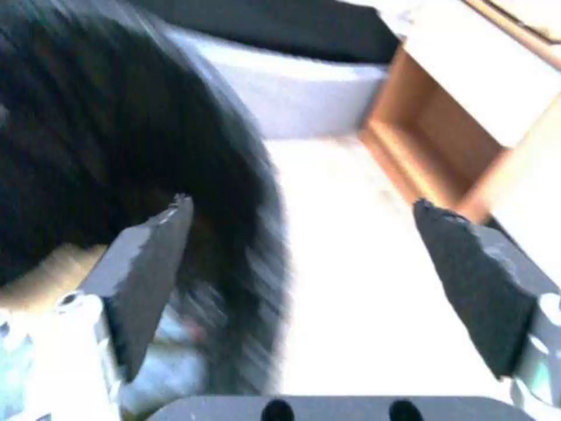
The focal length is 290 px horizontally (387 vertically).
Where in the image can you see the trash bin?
(116, 145)

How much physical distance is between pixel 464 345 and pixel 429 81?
2.372 feet

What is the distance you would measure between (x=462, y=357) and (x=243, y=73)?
719 millimetres

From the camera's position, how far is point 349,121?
3.258ft

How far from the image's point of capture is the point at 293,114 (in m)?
0.823

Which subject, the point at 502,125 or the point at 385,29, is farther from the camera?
the point at 385,29

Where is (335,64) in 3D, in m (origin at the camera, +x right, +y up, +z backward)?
(0.164, 0.329, -0.847)

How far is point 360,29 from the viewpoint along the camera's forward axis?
32.65 inches

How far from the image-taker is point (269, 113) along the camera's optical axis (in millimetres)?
780

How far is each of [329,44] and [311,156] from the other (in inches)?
9.59

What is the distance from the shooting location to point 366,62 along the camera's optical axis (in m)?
0.914

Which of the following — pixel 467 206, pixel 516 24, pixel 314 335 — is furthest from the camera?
pixel 467 206

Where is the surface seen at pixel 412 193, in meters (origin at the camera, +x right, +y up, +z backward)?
(0.421, 0.044, -0.909)

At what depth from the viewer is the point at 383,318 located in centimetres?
63.7

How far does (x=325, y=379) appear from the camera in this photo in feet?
1.680

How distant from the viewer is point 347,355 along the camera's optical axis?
55.6 centimetres

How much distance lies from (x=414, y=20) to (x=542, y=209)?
59.8 cm

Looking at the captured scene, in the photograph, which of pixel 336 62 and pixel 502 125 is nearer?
pixel 502 125
